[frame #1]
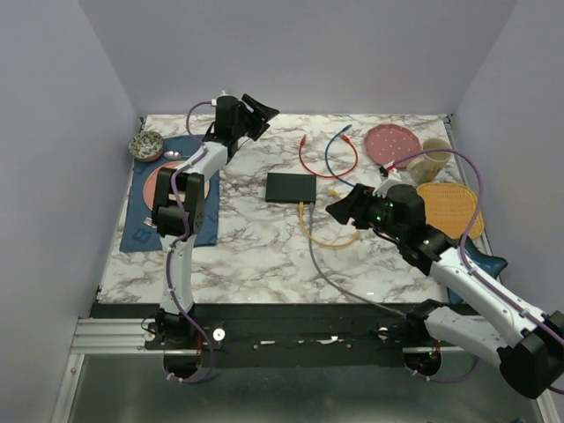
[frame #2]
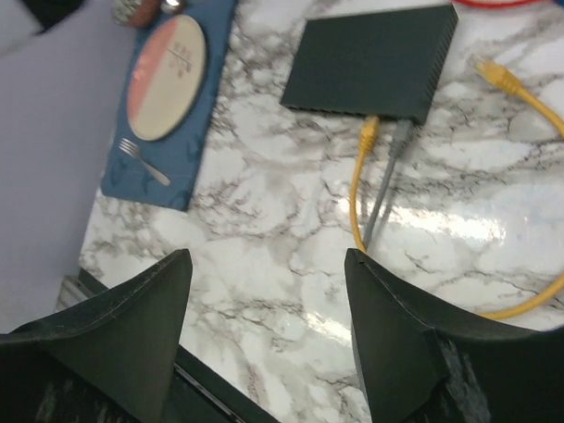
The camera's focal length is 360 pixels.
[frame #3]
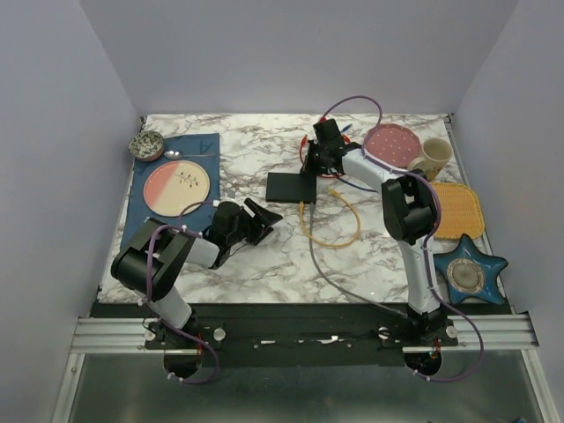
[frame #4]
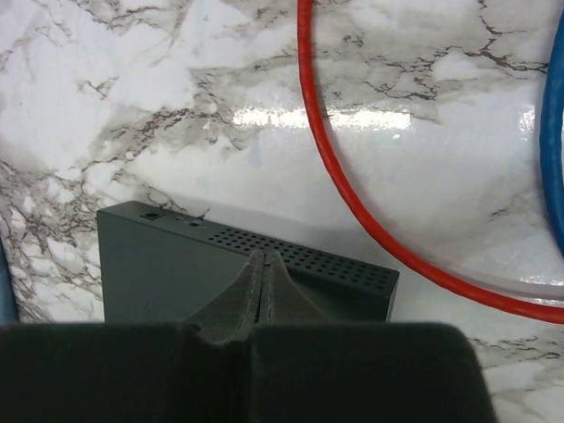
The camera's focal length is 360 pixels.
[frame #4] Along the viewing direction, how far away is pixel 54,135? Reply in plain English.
Approximately 235 millimetres.
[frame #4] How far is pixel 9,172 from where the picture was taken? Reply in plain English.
About 269 millimetres from the camera.
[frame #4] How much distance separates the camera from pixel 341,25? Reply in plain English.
Depth: 142 millimetres.
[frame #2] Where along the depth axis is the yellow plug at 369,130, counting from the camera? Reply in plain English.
Approximately 334 millimetres.
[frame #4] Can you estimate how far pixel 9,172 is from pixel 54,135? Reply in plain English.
Best guess: 67 millimetres.
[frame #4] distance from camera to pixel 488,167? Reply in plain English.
About 131 millimetres.
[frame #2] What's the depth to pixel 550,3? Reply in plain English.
It's roughly 276 millimetres from the lens.
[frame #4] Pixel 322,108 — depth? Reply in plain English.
Roughly 153 millimetres.
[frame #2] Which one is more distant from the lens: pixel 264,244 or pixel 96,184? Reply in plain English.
Pixel 96,184 is further.
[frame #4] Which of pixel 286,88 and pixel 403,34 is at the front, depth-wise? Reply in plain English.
The nearer one is pixel 403,34.
